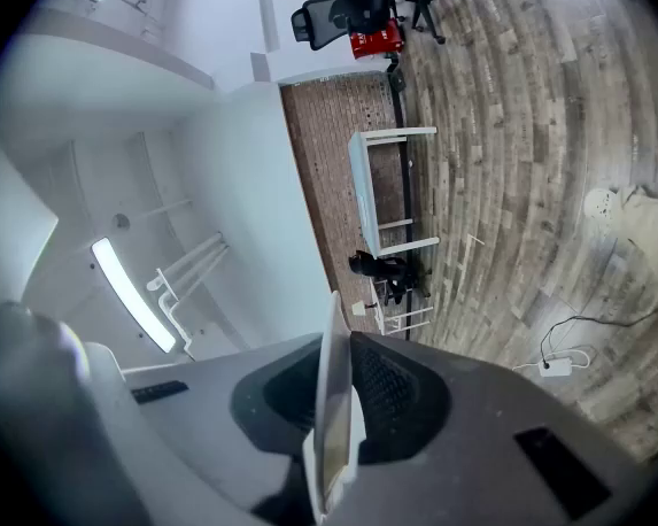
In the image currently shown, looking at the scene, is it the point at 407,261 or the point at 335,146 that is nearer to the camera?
the point at 335,146

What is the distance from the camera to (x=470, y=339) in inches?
54.85

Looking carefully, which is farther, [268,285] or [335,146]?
[268,285]

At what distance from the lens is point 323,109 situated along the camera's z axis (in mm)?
1738

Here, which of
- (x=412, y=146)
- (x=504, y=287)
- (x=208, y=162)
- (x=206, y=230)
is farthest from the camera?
(x=206, y=230)

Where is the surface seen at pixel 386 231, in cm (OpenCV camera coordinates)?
(88.4, -48.6, 255.6)

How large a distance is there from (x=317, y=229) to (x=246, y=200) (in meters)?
1.095

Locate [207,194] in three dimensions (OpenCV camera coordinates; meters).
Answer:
(-1.781, -0.960, 2.158)

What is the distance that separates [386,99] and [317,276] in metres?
2.763

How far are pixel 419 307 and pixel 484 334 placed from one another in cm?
163.7

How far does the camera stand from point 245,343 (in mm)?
3018

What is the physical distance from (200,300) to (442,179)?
3.405 metres

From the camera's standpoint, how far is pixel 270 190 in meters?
2.146

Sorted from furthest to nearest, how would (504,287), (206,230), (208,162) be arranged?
(206,230) → (208,162) → (504,287)

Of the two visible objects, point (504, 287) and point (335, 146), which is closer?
point (504, 287)

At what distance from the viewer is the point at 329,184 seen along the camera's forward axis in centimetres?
223.1

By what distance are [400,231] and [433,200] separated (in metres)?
0.895

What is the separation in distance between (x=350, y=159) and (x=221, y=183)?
179.5 centimetres

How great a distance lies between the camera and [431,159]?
146.2cm

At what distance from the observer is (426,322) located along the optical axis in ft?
8.096

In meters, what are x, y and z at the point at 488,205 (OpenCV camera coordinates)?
(1.124, -0.401, 0.902)

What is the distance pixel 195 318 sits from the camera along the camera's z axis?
2.094 m

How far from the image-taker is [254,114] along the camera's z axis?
1.652 metres
